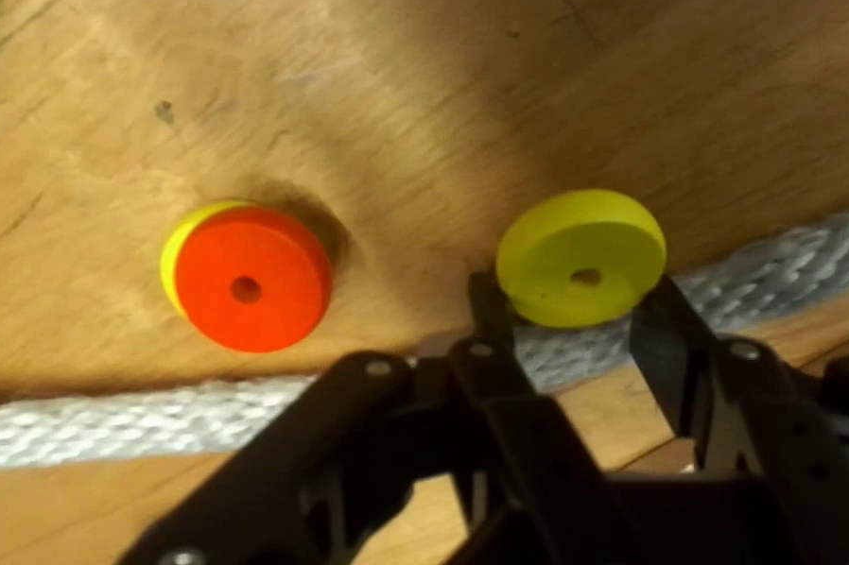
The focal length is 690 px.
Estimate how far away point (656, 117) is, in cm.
15.9
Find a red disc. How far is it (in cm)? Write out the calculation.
Position in the image: (254, 263)
Edge pixels: (168, 237), (323, 314)
Apparent span = √((323 − 168)² + (314 − 237)²) = 173 px
Physical span ≈ 4.2 cm
Distance from the camera = focal length × physical span ÷ apparent span = 690 × 4.2 ÷ 173 = 16.8 cm
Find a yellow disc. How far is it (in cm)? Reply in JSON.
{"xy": [581, 257], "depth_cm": 15.1}
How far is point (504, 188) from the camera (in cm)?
16.9
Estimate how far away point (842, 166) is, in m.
0.162
